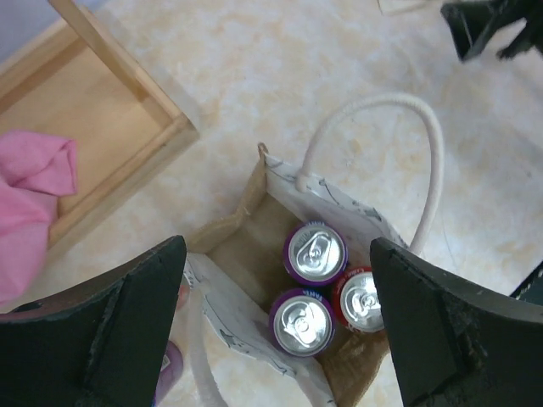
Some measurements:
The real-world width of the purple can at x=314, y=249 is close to 60 millimetres.
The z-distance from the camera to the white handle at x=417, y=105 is 228 millimetres.
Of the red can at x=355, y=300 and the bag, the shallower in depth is the red can.
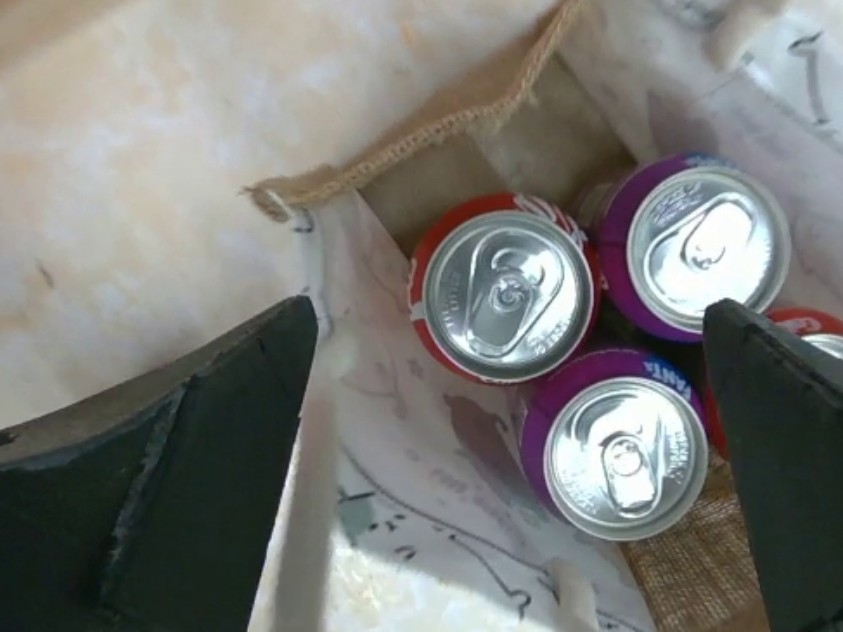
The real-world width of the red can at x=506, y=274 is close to 61 millimetres.
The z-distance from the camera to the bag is 227 millimetres.
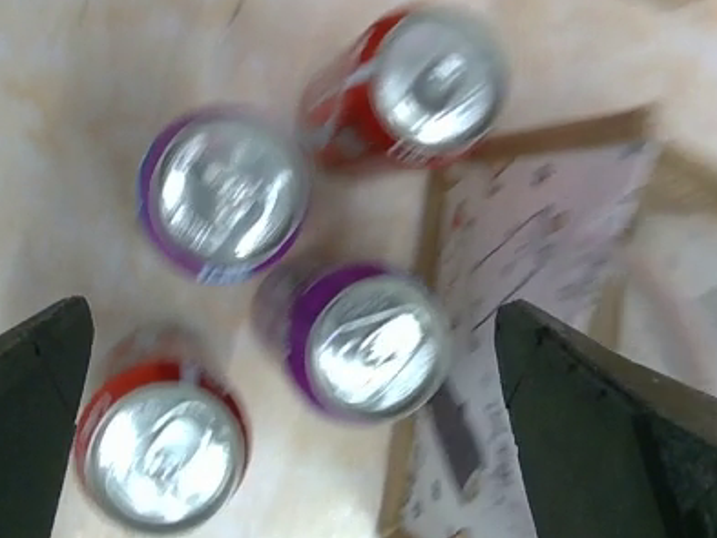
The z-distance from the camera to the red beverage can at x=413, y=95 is 269 millimetres.
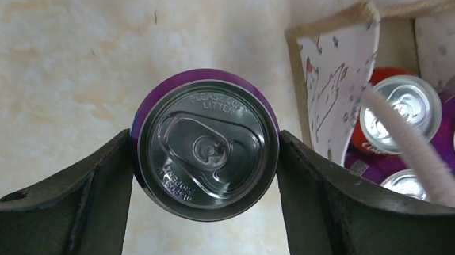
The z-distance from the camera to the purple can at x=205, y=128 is 123 millimetres.
